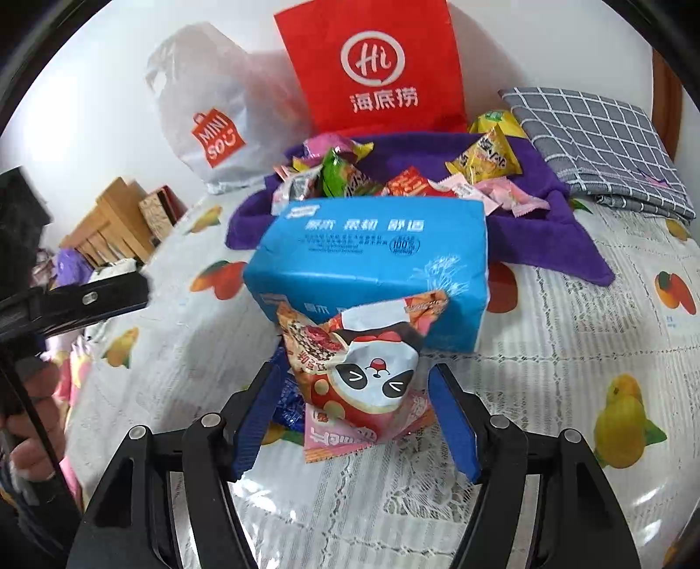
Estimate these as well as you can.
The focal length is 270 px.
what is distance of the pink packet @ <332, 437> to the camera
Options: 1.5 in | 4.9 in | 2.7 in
4.9 in

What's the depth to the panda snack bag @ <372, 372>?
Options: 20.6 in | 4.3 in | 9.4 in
4.3 in

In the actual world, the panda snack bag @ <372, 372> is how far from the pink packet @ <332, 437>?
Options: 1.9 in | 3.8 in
1.9 in

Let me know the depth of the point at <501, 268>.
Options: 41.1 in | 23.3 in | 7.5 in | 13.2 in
7.5 in

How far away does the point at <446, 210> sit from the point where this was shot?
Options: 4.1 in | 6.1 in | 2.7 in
6.1 in

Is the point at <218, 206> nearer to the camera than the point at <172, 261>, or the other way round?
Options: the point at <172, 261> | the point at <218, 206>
the point at <172, 261>

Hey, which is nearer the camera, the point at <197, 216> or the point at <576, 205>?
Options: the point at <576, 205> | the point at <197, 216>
the point at <576, 205>

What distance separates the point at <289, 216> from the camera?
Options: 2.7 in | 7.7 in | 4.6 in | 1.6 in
7.7 in

